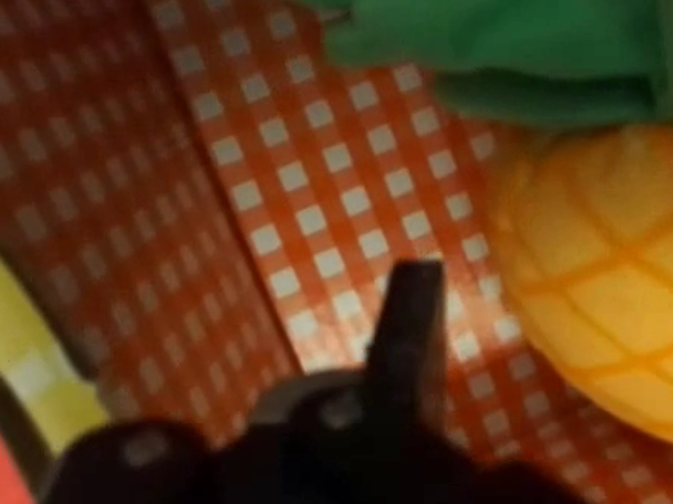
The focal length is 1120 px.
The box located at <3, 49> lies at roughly 20 cm from the camera.
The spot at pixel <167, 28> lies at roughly 25 cm from the camera.
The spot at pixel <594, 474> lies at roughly 25 cm from the camera.
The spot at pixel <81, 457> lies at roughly 11 cm from the camera.
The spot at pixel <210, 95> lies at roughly 25 cm from the camera.
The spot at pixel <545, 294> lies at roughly 19 cm from the camera.
